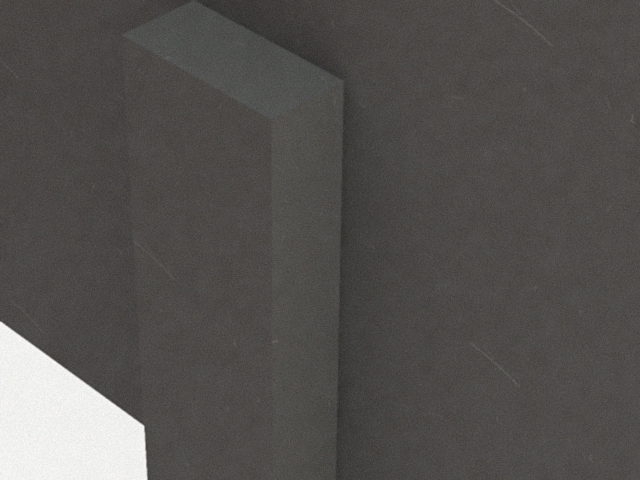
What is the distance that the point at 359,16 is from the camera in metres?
0.489

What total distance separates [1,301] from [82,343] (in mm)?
44

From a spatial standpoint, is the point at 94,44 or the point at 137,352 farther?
the point at 137,352

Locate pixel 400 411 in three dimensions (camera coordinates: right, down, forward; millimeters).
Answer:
(22, 46, 548)

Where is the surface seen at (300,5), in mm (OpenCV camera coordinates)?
(-5, -58, 504)

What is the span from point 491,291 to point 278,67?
0.077 meters

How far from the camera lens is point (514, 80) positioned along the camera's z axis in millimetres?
460

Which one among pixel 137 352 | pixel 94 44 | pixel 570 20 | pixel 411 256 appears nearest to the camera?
pixel 570 20

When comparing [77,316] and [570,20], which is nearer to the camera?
[570,20]

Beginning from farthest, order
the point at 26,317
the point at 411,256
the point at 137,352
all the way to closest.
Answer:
the point at 26,317 > the point at 137,352 > the point at 411,256

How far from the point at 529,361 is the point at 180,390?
11.9cm

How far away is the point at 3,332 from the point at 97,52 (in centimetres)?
30.5

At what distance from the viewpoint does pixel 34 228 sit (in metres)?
0.651

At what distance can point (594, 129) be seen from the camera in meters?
0.448

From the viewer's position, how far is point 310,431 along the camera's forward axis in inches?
22.13

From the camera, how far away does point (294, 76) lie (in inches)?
19.82

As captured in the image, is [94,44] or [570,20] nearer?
[570,20]

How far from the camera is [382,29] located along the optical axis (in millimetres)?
485

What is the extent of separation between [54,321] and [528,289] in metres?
0.228

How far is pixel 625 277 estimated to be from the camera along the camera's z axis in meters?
0.461

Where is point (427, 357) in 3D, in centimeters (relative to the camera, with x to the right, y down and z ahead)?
(2.8, 3.1, 52.9)

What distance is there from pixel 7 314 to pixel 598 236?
0.939 ft

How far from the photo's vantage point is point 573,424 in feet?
1.632
